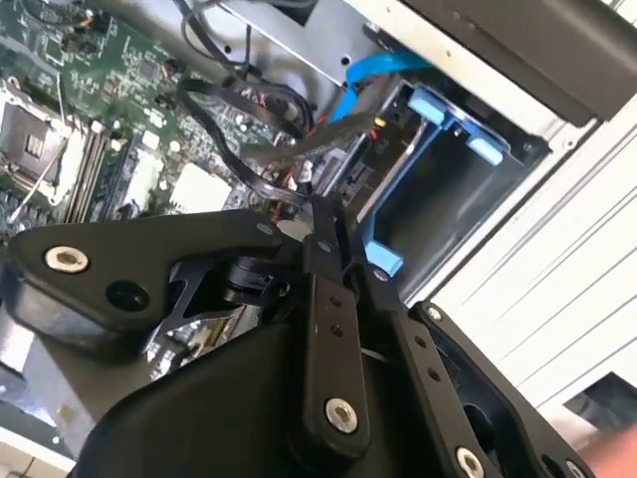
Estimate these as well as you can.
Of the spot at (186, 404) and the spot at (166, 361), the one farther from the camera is the spot at (166, 361).
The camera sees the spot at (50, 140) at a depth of 35.6 cm.
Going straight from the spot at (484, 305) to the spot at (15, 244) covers 39.4 cm.
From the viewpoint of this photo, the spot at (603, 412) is 70.0 cm away.
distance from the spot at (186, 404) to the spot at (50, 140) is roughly 38.6 cm
